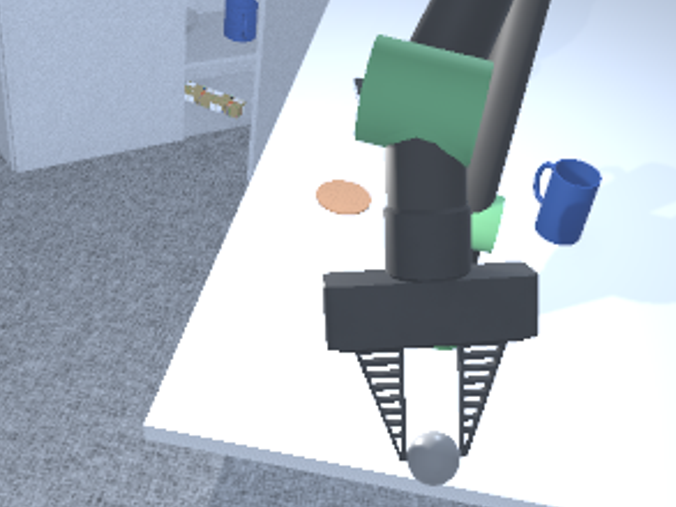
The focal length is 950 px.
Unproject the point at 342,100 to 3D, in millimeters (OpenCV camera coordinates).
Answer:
(12, -278, 1740)

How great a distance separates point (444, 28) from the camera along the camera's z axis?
64.5 cm

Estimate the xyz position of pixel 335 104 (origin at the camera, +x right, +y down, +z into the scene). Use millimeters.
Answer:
(-1, -267, 1725)

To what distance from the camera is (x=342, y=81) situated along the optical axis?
1.790 metres

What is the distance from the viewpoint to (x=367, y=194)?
1.521m

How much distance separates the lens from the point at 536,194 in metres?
1.531

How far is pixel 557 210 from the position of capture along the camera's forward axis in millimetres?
1456

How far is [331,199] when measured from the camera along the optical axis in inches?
59.04

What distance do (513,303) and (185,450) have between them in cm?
136.2

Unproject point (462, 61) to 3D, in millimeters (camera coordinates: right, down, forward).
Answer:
(82, -126, 619)

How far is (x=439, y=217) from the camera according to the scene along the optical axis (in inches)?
24.79

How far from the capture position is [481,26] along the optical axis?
2.151 ft

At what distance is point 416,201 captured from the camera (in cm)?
63.1
